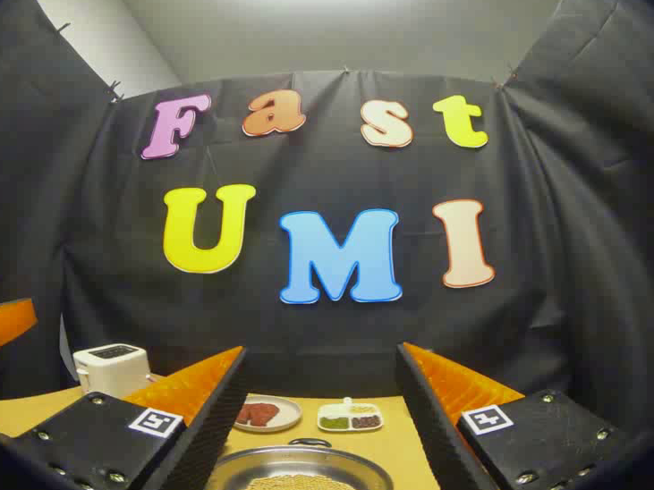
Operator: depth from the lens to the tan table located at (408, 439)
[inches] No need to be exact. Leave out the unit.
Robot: 19
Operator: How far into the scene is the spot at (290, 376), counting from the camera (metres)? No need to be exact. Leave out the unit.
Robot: 0.77
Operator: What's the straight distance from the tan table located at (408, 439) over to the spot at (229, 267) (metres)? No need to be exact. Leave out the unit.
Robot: 0.72
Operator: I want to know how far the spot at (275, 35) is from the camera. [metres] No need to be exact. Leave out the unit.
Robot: 1.58
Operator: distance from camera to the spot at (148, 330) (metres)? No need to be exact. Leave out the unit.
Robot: 0.79
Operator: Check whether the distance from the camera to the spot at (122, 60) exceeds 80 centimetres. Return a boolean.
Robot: true
